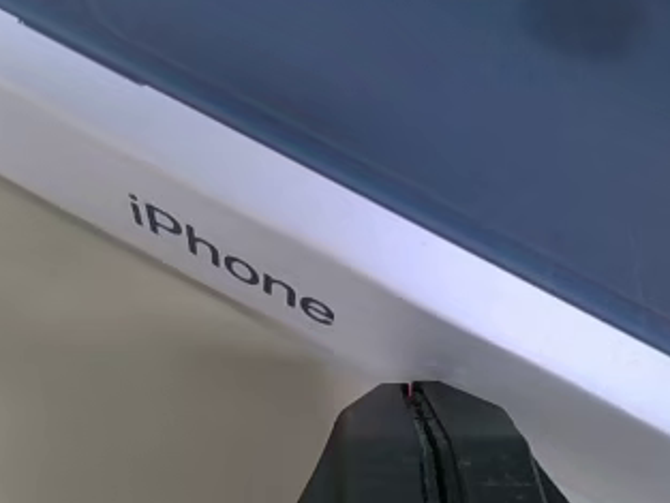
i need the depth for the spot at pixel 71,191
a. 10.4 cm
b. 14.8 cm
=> a
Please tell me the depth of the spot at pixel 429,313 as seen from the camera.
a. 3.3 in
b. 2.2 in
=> a
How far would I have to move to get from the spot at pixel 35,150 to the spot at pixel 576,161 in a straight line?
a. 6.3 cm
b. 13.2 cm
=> a
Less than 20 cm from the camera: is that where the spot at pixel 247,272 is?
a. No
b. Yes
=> b
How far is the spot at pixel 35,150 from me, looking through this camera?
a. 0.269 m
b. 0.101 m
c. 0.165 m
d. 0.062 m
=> b
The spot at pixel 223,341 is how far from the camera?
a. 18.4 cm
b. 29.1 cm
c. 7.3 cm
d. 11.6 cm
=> d
